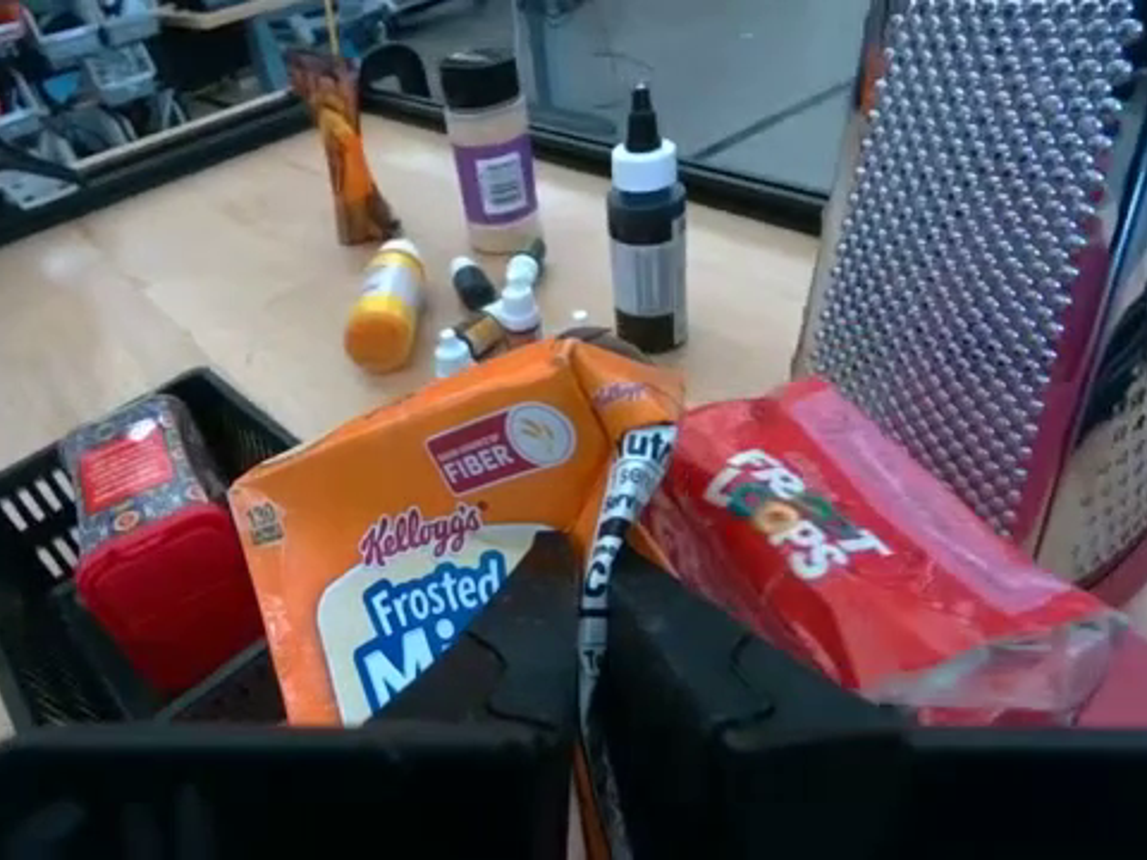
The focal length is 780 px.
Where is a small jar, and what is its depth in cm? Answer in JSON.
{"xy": [483, 108], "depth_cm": 43.4}
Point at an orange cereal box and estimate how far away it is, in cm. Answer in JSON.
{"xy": [393, 514], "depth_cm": 11.5}
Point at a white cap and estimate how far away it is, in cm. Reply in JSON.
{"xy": [457, 345], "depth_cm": 33.3}
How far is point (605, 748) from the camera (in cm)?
8.6
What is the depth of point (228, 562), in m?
0.234
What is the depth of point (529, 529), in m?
0.110
